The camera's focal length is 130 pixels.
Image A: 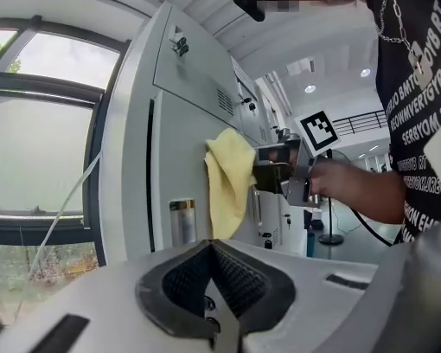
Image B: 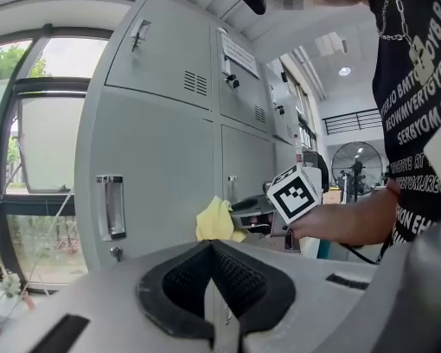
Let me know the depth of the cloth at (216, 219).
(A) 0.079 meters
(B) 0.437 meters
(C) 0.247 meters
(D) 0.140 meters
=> (C) 0.247 meters
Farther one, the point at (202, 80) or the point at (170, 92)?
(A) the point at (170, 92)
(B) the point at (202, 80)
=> (B) the point at (202, 80)
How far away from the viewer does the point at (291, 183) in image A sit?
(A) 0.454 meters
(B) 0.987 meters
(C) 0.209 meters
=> (C) 0.209 meters
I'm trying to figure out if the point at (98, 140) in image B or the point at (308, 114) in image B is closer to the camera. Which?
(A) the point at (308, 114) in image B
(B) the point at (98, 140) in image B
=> (B) the point at (98, 140) in image B
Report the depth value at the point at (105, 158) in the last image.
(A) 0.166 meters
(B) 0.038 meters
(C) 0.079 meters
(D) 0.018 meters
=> (A) 0.166 meters
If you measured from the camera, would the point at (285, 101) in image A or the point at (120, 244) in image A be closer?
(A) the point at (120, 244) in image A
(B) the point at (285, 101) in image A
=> (A) the point at (120, 244) in image A
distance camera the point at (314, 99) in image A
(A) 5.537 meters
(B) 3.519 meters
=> (A) 5.537 meters
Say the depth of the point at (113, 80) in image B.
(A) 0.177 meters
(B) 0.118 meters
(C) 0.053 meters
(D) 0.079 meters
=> (A) 0.177 meters
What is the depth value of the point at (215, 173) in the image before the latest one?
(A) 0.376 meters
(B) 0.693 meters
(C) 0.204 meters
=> (C) 0.204 meters
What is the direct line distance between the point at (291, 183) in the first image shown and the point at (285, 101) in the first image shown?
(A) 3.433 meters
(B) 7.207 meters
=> (B) 7.207 meters
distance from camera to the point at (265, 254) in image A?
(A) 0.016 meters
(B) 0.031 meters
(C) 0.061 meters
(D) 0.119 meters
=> (C) 0.061 meters
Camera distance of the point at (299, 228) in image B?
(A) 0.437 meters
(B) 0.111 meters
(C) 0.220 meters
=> (C) 0.220 meters
